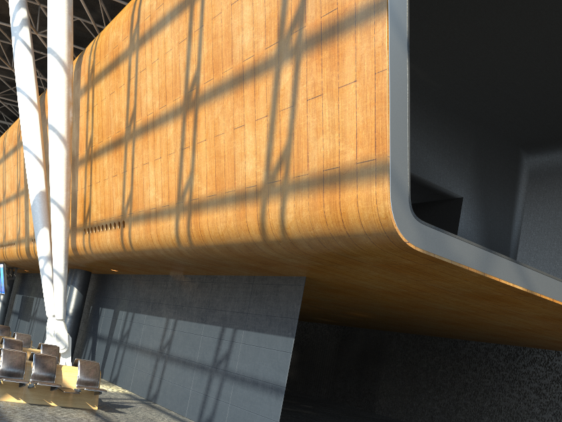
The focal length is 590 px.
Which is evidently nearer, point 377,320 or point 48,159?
point 377,320

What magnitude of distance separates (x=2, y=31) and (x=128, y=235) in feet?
96.0

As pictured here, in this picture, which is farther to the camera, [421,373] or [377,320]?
[421,373]

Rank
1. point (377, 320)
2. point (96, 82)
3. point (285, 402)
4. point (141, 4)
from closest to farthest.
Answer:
point (141, 4)
point (96, 82)
point (377, 320)
point (285, 402)

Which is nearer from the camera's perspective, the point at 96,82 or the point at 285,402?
the point at 96,82

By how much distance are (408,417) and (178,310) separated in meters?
11.0

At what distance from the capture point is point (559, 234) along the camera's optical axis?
16156 millimetres

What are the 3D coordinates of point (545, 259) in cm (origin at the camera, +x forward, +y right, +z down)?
(1626, 738, 135)

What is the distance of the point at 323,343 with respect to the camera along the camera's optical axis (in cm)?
2521

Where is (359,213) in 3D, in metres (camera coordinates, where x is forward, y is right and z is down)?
(6.32, 0.84, 0.03)

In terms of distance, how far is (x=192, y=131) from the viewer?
9.65m

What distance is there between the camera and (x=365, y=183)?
6231 mm

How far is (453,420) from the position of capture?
18679 millimetres

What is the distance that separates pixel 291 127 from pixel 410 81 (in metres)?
7.79

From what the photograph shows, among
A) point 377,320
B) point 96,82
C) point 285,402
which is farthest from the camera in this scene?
point 285,402

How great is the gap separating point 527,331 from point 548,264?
5.12 meters

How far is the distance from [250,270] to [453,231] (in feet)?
24.1

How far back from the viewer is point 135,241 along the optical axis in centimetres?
1170

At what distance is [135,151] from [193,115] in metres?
2.53

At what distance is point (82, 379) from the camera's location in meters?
10.7

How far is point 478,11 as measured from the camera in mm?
11198

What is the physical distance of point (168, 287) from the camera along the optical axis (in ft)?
46.6

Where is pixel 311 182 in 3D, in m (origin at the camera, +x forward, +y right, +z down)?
(7.00, 0.36, -0.33)
